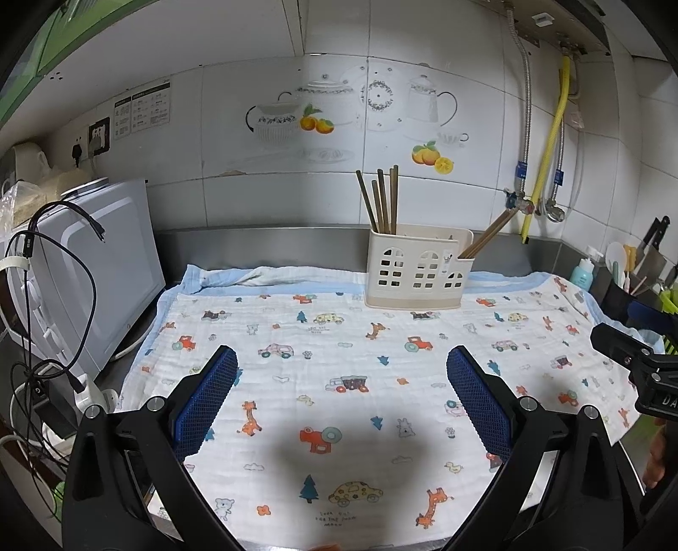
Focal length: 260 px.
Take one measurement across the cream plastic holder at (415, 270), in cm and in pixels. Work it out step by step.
Physical size ≈ 15.6 cm
Opposite edges: (417, 309), (423, 226)
Size in pixels = √((423 − 417)² + (309 − 226)²) = 83 px
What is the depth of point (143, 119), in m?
0.37
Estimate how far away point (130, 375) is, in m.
0.25
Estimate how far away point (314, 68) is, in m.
0.38
